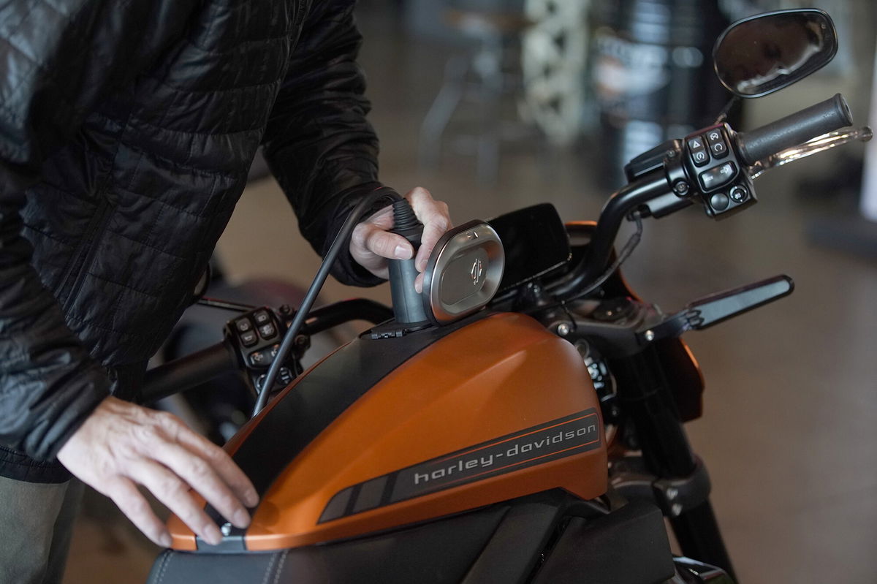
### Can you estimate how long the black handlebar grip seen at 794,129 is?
My estimate is 0.13 m.

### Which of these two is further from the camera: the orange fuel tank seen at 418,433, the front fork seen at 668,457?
It's the front fork.

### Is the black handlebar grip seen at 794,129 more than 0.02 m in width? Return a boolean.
true

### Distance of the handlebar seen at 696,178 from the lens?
The camera is 1.63 m from the handlebar seen at 696,178.

